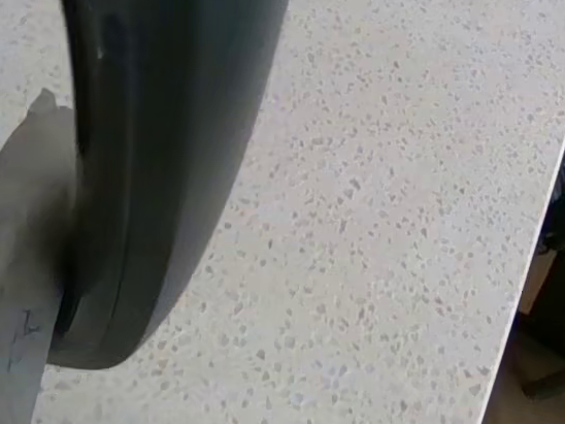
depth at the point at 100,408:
0.200 m
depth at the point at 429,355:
0.251 m
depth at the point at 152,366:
0.212 m
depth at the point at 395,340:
0.250 m
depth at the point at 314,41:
0.310 m
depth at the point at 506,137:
0.322 m
